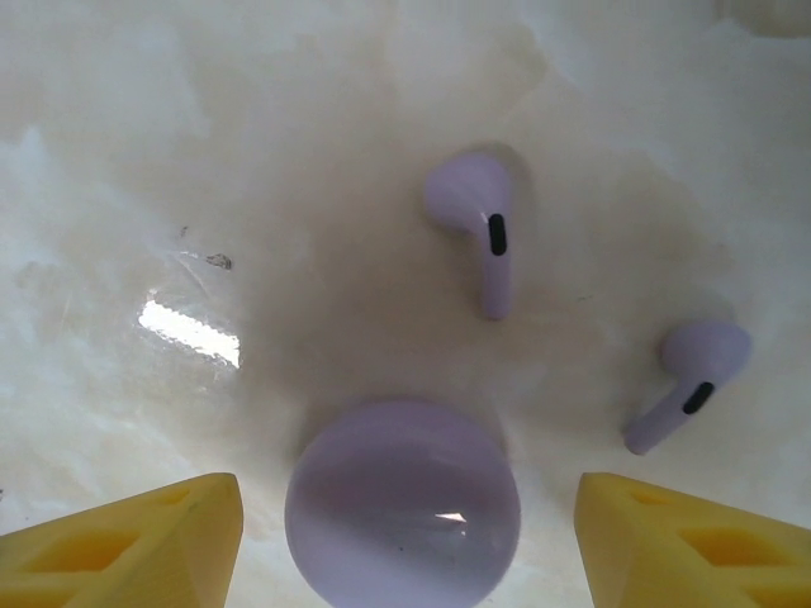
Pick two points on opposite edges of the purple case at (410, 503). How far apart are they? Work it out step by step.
Actual span ~ 4.8 cm
Edge pixels: (285, 503), (518, 503)
Span in pixels = 518 - 285 = 233 px
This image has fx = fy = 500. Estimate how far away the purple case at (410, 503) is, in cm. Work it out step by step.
Distance = focal length * actual span / span in pixels = 500 * 4.8 / 233 = 10.3 cm
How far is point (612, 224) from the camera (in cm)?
10.2
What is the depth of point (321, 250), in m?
0.104
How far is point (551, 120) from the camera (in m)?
0.097
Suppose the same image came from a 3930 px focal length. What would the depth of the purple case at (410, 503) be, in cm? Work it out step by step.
Distance = focal length * actual span / span in pixels = 3930 * 4.8 / 233 = 81.0 cm
